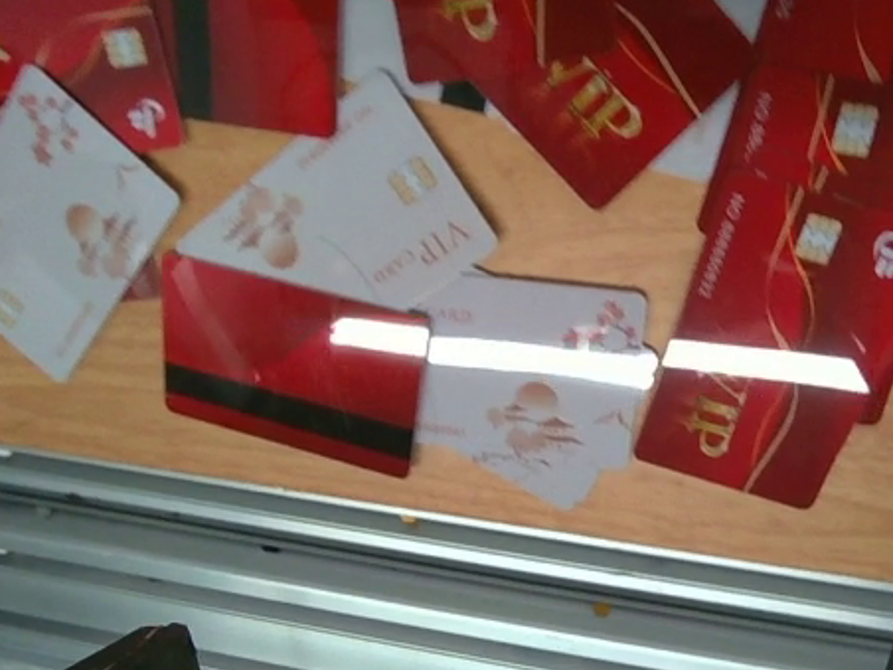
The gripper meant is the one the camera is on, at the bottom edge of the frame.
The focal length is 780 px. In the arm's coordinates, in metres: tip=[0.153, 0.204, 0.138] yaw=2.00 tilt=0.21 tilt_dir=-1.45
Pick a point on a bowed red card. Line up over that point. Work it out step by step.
Bowed red card: pixel (811, 279)
Going straight down, the gripper lands at: (637, 339)
Error right in the image ≈ 0.044 m
Error up in the image ≈ 0.019 m
Image right, in the arm's axes = (cos(yaw), sin(yaw)) = (cos(2.00), sin(2.00)) = (-0.416, 0.909)
Image up, in the arm's axes = (-sin(yaw), cos(yaw)) = (-0.909, -0.416)
Move = error right × image right + error up × image up = 0.044 × (-0.416, 0.909) + 0.019 × (-0.909, -0.416) = (-0.036, 0.032) m
Goal = tip + move = (0.153, 0.204) + (-0.036, 0.032) = (0.117, 0.236) m
Distance to move = √((-0.036)² + 0.032²) = 0.048 m
Already lined up (within 0.02 m)? 0.048 ≥ 0.02, so no
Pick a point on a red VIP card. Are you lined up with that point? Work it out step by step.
Red VIP card: pixel (324, 376)
Going straight down, the gripper lands at: (637, 339)
Error right in the image ≈ -0.092 m
Error up in the image ≈ -0.017 m
Image right, in the arm's axes = (cos(yaw), sin(yaw)) = (cos(2.00), sin(2.00)) = (-0.416, 0.909)
Image up, in the arm's axes = (-sin(yaw), cos(yaw)) = (-0.909, -0.416)
Move = error right × image right + error up × image up = -0.092 × (-0.416, 0.909) + (-0.017) × (-0.909, -0.416) = (0.054, -0.077) m
Goal = tip + move = (0.153, 0.204) + (0.054, -0.077) = (0.207, 0.127) m
Distance to move = √(0.054² + (-0.077)²) = 0.094 m
Lined up (within 0.02 m)? 0.094 ≥ 0.02, so no
